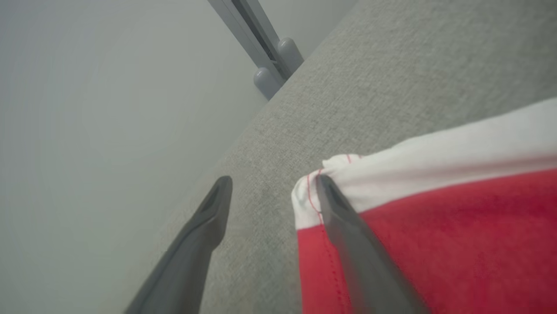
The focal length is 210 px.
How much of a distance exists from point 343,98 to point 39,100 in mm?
378

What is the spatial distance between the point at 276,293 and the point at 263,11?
1.381 feet

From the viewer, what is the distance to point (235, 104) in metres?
0.44

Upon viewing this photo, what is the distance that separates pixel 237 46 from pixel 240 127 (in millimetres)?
162

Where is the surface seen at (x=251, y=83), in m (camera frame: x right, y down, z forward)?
(-0.052, -0.138, 0.433)

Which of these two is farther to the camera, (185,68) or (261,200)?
(185,68)

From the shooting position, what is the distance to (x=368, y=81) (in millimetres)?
130

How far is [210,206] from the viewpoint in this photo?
0.260 feet

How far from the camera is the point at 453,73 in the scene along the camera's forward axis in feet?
0.34

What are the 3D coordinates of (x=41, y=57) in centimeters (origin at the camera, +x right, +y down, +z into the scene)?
(-29.0, -11.7, 24.4)

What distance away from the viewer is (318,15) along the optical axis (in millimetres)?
439

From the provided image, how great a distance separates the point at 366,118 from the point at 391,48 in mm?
55

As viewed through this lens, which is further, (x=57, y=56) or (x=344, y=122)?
(x=57, y=56)

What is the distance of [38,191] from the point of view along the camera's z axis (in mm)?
314

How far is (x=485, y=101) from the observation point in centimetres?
8.8

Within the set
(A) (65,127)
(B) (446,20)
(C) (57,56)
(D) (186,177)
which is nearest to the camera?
(B) (446,20)

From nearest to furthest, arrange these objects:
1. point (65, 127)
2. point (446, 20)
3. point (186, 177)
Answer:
point (446, 20)
point (65, 127)
point (186, 177)

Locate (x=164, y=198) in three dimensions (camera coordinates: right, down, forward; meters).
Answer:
(-0.243, 0.100, 0.458)

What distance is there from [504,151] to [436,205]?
28 millimetres

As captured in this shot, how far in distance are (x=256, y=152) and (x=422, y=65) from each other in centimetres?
11.7

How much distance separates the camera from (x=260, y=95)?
45.9cm

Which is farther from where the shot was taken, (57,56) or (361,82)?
(57,56)

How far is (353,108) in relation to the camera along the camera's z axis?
0.13 metres
